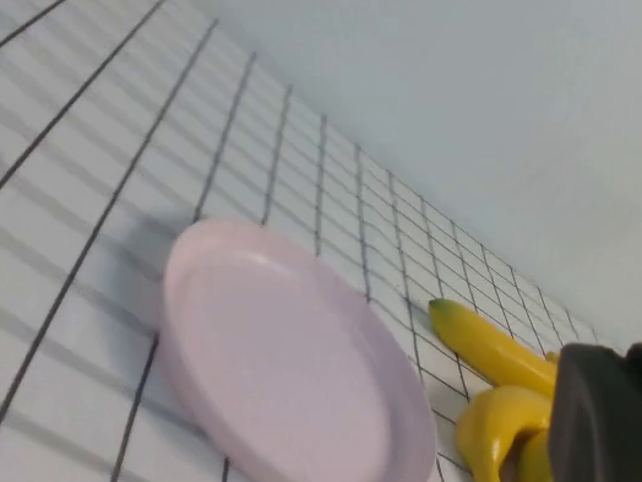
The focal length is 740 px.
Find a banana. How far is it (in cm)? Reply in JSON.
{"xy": [490, 352], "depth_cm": 57.3}
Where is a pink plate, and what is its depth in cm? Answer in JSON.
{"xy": [297, 380], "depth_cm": 40.9}
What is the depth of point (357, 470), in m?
0.386
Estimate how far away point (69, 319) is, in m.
0.328
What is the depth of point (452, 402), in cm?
51.5
